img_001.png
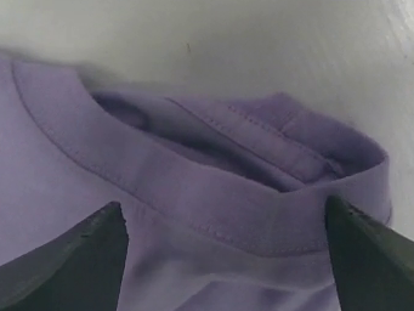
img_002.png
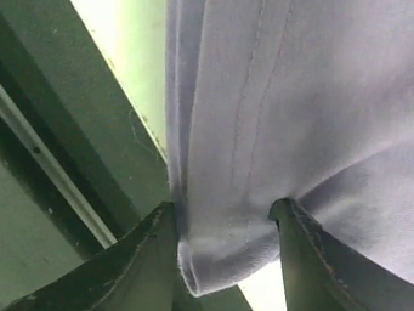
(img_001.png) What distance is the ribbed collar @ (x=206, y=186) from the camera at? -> 15.3 cm
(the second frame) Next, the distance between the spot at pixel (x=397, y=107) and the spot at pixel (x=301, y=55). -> 3.3 cm
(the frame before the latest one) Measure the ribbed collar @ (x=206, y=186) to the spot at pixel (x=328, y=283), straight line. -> 5.2 cm
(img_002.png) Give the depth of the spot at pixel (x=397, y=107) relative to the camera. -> 13.1 cm
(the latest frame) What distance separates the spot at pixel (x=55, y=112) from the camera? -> 12.5 cm
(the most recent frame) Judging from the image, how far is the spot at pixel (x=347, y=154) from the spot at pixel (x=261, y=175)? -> 2.6 cm
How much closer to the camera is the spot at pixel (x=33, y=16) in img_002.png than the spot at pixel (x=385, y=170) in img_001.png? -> 4.3 cm
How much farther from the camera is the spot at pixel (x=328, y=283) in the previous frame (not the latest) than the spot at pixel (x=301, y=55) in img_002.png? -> 3.4 cm
